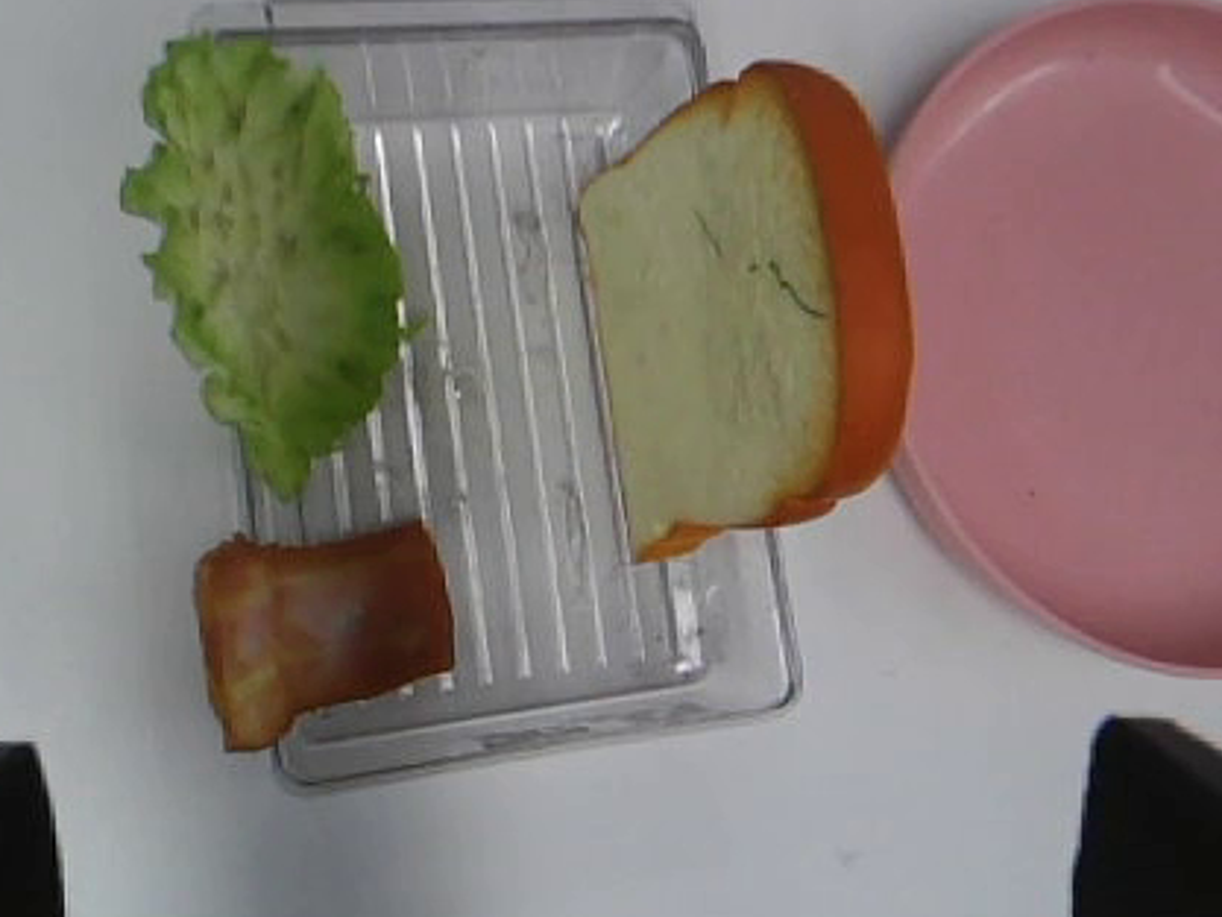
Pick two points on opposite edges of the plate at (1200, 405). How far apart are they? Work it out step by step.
Real size: about 20.8 cm
Opposite edges: (1186, 2), (1199, 673)
Apparent size = sqrt((1199 - 1186)^2 + (673 - 2)^2) = 671 px
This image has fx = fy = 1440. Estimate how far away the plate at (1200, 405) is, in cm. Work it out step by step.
Depth = focal length * real size / apparent size = 1440 * 20.8 / 671 = 44.6 cm
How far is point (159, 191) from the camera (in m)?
0.330
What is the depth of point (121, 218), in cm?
39.6
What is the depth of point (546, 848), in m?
0.397
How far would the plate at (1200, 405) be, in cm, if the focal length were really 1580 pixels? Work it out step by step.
Depth = focal length * real size / apparent size = 1580 * 20.8 / 671 = 49.0 cm
